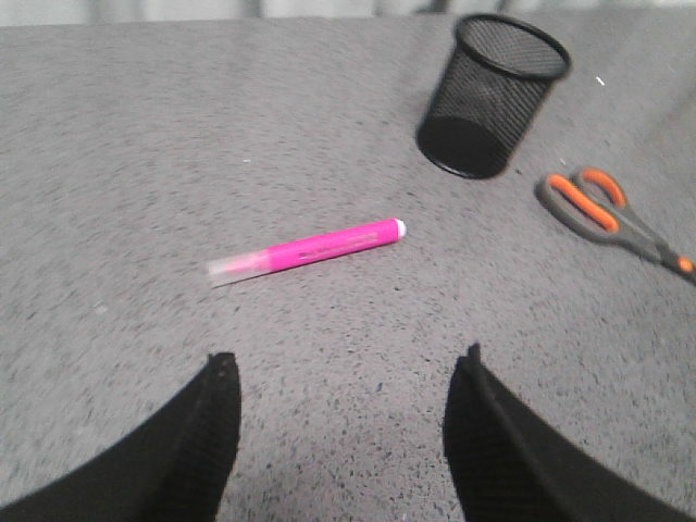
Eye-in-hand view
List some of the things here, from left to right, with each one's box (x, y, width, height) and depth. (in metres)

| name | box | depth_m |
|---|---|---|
| pink highlighter pen | [208, 219, 199, 68] | 0.316 |
| black mesh pen holder | [417, 14, 154, 164] | 0.357 |
| orange and gray scissors | [537, 167, 159, 118] | 0.406 |

